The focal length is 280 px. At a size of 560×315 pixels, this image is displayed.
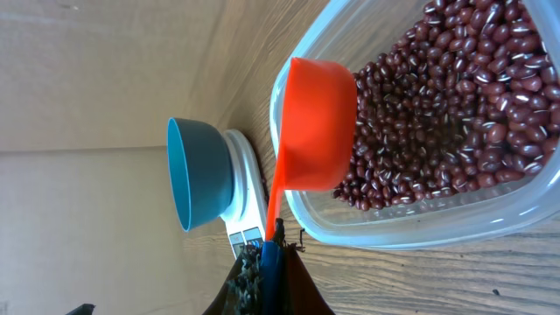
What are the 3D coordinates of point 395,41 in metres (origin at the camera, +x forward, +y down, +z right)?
(0.194, -0.079, 0.080)

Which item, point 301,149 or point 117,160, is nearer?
point 301,149

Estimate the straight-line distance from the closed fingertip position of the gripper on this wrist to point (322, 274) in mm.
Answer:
228

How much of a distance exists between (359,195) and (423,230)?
0.072 metres

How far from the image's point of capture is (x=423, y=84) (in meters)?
0.152

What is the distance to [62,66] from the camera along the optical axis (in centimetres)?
56.3

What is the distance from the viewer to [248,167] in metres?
0.391

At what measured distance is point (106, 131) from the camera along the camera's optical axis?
0.908 metres

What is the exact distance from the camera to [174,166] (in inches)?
19.13

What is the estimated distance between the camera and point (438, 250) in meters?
0.182

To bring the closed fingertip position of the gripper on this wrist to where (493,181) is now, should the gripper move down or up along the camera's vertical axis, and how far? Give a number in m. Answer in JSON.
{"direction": "up", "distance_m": 0.024}

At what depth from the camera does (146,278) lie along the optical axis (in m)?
1.052

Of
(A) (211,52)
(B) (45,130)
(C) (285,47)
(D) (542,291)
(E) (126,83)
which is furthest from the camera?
(B) (45,130)

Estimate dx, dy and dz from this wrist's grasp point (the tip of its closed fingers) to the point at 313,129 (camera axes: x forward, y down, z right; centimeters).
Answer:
(1.8, -4.5, 1.4)

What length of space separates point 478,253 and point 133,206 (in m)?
1.161

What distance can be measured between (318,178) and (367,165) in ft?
0.256

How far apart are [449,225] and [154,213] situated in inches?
46.30

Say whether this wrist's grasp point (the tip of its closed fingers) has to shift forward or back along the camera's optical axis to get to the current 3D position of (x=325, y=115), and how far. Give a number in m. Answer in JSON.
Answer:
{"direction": "forward", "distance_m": 0.018}

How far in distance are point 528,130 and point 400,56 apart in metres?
0.073

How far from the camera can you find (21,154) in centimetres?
98.6

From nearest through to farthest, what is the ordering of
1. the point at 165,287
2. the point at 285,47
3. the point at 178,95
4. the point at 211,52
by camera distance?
the point at 285,47, the point at 211,52, the point at 178,95, the point at 165,287

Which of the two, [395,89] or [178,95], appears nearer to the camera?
[395,89]

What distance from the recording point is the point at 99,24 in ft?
1.575

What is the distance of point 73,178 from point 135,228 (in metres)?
0.288

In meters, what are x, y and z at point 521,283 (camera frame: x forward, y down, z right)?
(0.145, 0.065, 0.125)

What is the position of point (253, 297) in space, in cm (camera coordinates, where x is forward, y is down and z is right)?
(6.1, 3.0, -0.5)

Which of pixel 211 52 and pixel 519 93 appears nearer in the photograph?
pixel 519 93
